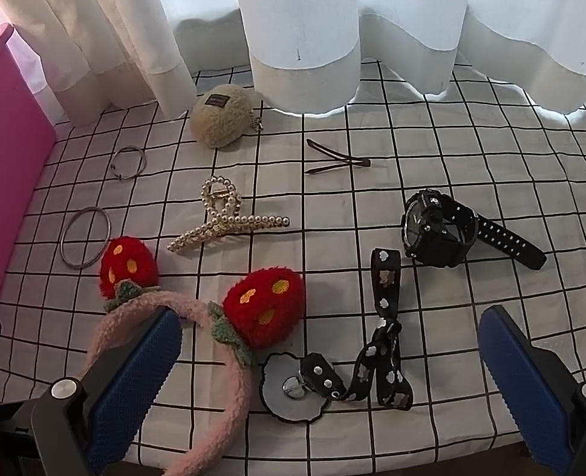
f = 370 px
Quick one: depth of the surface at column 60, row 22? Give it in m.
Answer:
0.313
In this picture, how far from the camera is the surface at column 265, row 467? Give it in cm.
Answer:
24.4
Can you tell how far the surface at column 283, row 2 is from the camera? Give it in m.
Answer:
0.270
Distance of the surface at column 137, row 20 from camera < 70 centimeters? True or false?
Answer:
true
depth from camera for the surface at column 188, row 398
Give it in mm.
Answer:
280
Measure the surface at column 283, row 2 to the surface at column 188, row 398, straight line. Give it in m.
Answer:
0.339
